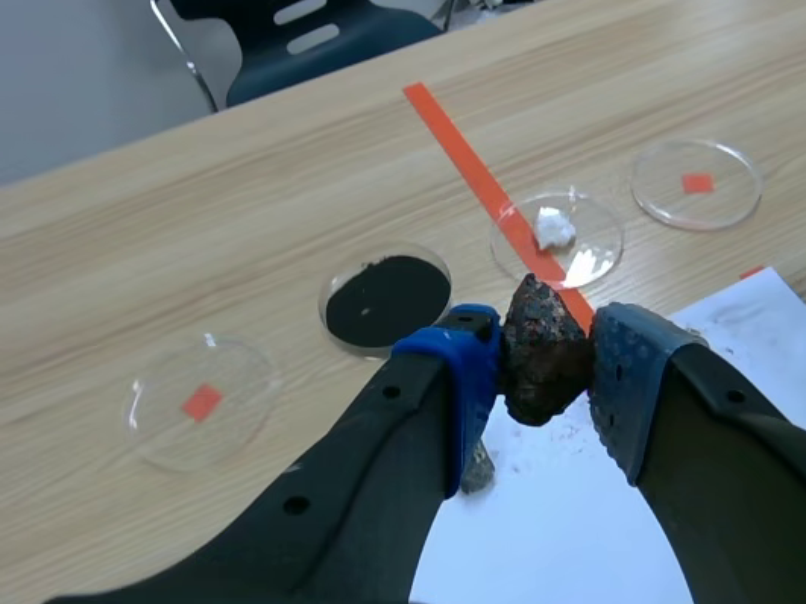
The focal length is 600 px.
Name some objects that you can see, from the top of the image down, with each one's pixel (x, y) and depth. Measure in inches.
1. clear petri dish: [688, 184]; 17.2 in
2. white cotton piece: [553, 228]; 15.9 in
3. clear petri dish: [598, 246]; 16.1 in
4. clear petri dish: [378, 296]; 15.6 in
5. clear petri dish: [195, 407]; 14.2 in
6. small gray rock: [478, 472]; 12.2 in

